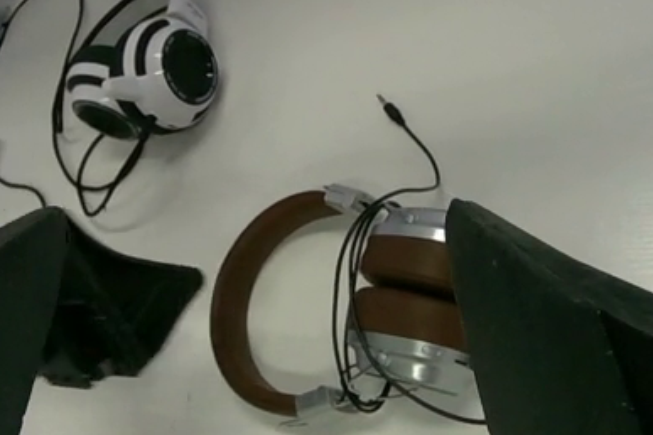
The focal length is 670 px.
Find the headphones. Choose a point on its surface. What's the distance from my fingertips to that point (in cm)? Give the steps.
Where the fingertips would meet: at (254, 219), depth ≈ 14.9 cm
Headphones: at (142, 76), depth ≈ 54.4 cm
Ahead = object depth − fingertip depth = 54.4 − 14.9 = 39.5 cm
Right of the fingertips ≈ -10.5 cm
Down from the fingertips ≈ -6.5 cm
Distance = √(ahead² + right² + down²) = √(39.5² + (-10.5)² + (-6.5)²) = 41.4 cm
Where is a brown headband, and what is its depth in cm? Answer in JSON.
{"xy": [292, 213], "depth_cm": 48.6}
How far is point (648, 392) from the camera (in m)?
0.069
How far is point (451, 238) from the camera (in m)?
0.151
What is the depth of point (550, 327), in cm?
9.4
